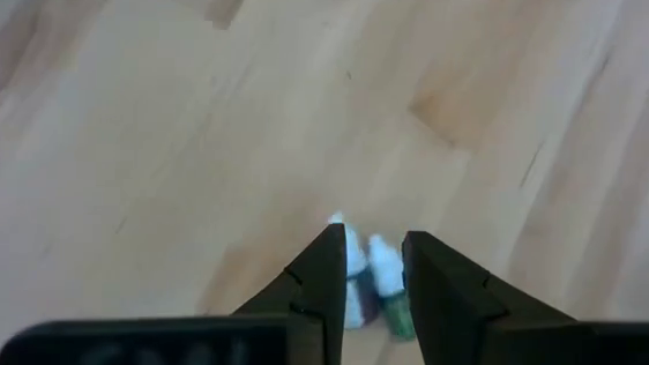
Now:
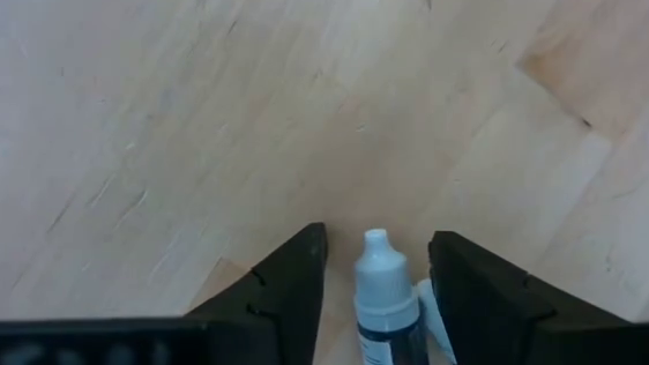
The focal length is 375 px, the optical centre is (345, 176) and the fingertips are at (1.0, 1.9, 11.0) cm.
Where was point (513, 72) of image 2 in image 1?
[405, 115]
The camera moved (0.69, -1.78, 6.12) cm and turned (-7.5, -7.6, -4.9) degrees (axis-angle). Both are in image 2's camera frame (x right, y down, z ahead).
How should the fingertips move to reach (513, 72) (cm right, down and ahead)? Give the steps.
Match in image 1: (405, 115)
Lens distortion: small
Without the rotation = (405, 115) rotated by (7.5, 7.6, 4.9) degrees = (468, 68)
Parallax in x = 468 - 513 = -45 px
Pixels from centre = 468 - 345 = 123 px
Depth = (focal length × move right - pixels from centre × move ahead) / parallax = (375 × 0.69 - 123 × 6.12) / (-45) = (258.75 - 752.76) / (-45) = -494.01 / (-45) = 11.0 cm
Right of the camera = (x - centre x) × depth / focal length = (513 - 345) × 11.0 / 375 = 4.9 cm
Down from the camera = (y - centre y) × depth / focal length = (72 - 176) × 11.0 / 375 = -3.1 cm
Offset = (right, down, depth) - fingertips = (4.9, -3.1, 11.0) - (1.0, 1.9, 11.0) = (3.9, -5.0, 0.0) cm
Between the fingers? no
